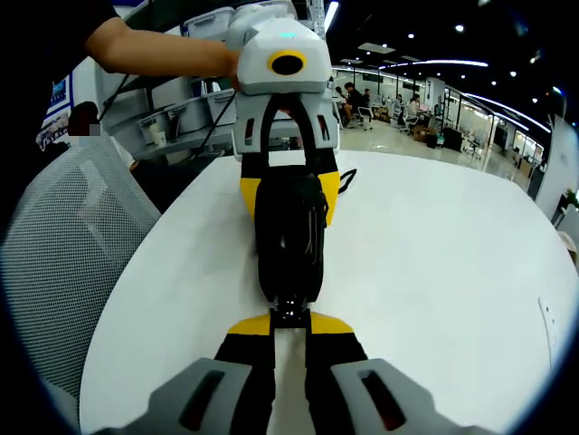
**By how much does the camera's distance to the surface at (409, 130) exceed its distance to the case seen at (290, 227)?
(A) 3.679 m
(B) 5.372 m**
A

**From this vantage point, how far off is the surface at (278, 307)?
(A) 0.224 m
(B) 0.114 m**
B

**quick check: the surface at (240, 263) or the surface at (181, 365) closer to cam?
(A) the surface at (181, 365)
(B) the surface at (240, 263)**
A

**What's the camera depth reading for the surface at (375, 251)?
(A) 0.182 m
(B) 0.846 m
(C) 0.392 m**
A

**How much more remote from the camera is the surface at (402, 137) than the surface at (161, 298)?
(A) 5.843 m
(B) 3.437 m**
B

